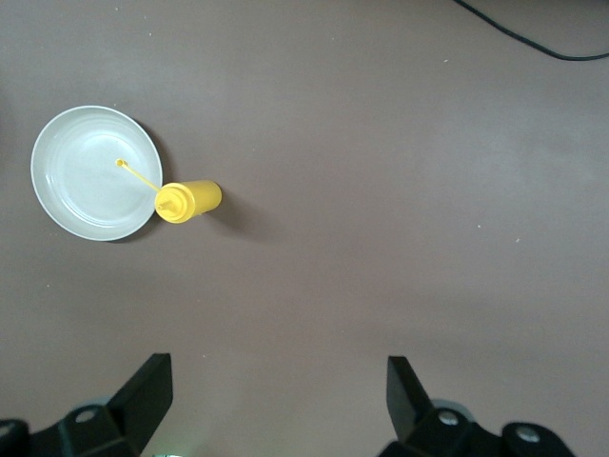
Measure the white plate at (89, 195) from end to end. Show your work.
True size: about 19.6 cm
Opposite edges: (77, 234), (114, 110)
Size in the image = sqrt((114 - 77)^2 + (234 - 110)^2) = 129 px
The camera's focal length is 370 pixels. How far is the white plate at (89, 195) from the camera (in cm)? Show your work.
Distance from the camera = focal length * true size / size in the image = 370 * 19.6 / 129 = 56.2 cm
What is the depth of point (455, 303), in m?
0.575
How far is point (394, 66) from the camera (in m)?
0.527
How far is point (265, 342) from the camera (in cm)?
59.3
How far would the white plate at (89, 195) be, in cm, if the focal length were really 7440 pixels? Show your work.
Distance from the camera = focal length * true size / size in the image = 7440 * 19.6 / 129 = 1130.4 cm
